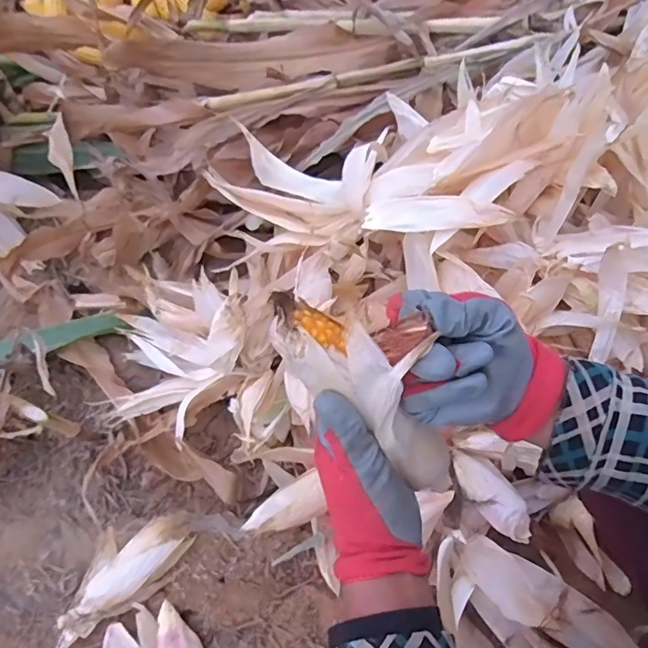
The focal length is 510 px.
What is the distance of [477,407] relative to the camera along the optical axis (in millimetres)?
311

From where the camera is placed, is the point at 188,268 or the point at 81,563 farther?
the point at 188,268

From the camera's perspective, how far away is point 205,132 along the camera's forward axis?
41.25 inches

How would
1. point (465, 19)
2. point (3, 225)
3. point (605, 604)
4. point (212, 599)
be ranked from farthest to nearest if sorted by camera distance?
point (3, 225)
point (465, 19)
point (212, 599)
point (605, 604)

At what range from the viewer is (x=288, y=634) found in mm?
699

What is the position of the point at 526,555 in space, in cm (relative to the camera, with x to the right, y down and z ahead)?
(29.1, 33.2, 65.6)

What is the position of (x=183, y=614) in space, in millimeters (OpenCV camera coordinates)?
(-202, 434, 749)

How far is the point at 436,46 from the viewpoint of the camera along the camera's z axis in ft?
3.34

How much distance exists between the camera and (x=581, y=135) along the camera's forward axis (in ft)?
2.13

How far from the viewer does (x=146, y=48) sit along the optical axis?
1.05 meters

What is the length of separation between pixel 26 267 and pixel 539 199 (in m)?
1.05

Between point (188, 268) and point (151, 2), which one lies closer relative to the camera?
point (188, 268)

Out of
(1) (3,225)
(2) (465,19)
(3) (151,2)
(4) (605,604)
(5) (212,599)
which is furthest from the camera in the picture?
(3) (151,2)

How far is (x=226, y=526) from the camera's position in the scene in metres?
0.81

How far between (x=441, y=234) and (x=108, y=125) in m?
0.71

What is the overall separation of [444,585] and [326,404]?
49.7cm

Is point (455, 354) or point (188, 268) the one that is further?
point (188, 268)

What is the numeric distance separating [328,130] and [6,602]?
948 mm

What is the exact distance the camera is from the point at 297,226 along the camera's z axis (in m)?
0.90

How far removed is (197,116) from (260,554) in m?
0.81

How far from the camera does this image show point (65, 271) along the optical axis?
1.23 metres

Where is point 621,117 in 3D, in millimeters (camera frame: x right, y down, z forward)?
(386, -263, 638)

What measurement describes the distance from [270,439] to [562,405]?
1.717ft
